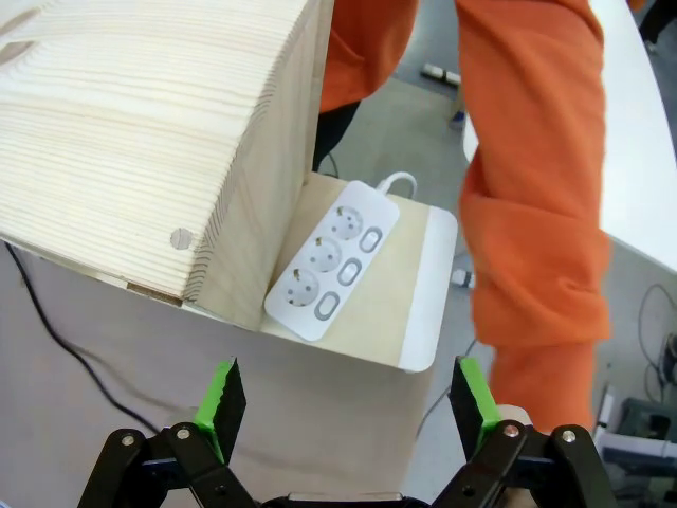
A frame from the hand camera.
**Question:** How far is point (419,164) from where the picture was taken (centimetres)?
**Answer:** approximately 155.3 cm

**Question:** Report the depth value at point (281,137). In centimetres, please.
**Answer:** approximately 21.2 cm

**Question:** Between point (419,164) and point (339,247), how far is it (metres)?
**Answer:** approximately 1.264 m

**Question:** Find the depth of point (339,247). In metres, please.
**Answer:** approximately 0.397 m

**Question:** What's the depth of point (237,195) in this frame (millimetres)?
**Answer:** approximately 157 mm

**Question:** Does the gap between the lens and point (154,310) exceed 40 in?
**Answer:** no

